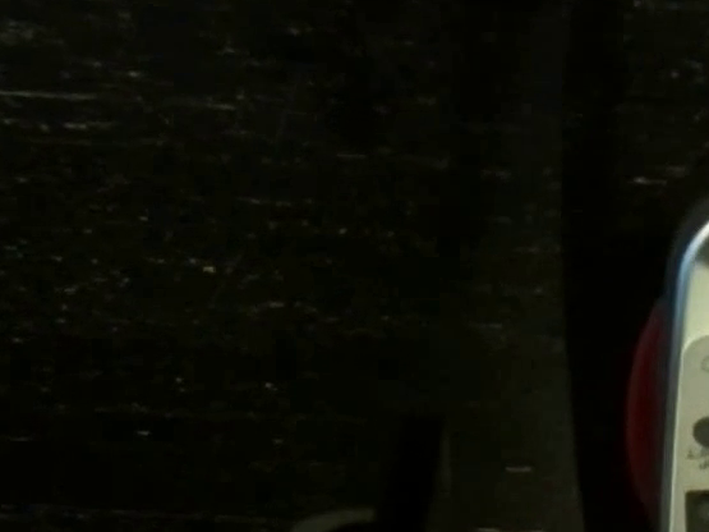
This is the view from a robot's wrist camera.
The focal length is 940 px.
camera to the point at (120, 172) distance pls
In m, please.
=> 0.249 m
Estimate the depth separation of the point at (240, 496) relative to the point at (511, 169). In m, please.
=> 0.041 m
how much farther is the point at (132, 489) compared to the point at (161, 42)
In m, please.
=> 0.037 m
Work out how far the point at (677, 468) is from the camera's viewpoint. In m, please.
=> 0.170 m
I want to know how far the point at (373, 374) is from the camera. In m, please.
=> 0.251 m
